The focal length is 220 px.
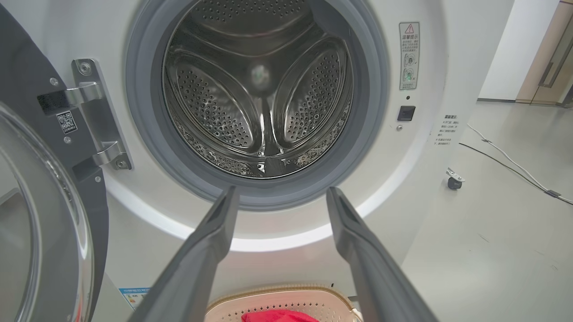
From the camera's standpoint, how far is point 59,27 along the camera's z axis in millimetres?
201

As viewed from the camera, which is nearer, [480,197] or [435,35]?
[435,35]

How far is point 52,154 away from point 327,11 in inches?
12.17

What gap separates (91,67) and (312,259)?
41.1 cm

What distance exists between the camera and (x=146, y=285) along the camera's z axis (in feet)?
1.36

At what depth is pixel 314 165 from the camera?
1.167 ft

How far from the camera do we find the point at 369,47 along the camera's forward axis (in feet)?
0.78

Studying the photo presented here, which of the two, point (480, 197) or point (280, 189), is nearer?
point (280, 189)

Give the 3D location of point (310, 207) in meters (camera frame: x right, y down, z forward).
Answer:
(0.037, 0.057, 0.356)

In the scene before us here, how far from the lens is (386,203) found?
345 millimetres

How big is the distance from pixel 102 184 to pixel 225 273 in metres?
0.25

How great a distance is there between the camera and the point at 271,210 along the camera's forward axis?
34.8cm

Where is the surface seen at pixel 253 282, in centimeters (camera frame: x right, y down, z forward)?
(-6.5, 21.2, 41.9)

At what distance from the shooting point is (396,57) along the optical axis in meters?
0.25

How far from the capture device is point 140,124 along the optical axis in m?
0.27

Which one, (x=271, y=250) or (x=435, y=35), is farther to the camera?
(x=271, y=250)

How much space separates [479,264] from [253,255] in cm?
86.1
